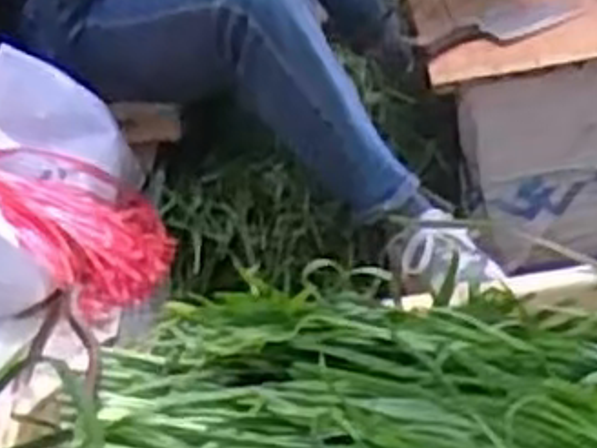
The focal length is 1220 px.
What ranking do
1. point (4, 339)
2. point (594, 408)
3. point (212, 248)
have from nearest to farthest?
point (594, 408) < point (4, 339) < point (212, 248)

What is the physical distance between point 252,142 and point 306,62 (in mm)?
191

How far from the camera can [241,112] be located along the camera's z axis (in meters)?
1.530

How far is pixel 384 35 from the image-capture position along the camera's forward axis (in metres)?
1.830

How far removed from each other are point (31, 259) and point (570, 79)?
0.630 metres

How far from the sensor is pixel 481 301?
804 millimetres

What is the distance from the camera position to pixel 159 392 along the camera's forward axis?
727mm

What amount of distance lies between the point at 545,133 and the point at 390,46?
1.588 ft

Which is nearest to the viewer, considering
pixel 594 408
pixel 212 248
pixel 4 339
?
pixel 594 408

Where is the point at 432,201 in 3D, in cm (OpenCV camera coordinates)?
(15.9, -2.7, 144.6)

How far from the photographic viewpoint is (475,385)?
0.716 meters

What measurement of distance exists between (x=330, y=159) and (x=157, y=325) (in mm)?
695

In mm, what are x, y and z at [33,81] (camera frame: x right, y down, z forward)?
(-325, -176, 1550)

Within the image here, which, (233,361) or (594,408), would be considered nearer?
(594,408)

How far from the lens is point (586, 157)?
4.670 ft

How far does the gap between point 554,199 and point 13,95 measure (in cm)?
67.4

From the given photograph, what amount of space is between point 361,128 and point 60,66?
43.1 cm

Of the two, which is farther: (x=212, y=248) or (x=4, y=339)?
(x=212, y=248)

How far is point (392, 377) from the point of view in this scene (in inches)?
28.29

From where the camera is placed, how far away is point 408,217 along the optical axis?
1452 mm

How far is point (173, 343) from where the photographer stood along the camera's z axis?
2.578ft

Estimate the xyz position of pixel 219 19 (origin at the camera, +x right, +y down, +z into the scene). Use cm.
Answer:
(-9.0, -23.4, 142.1)
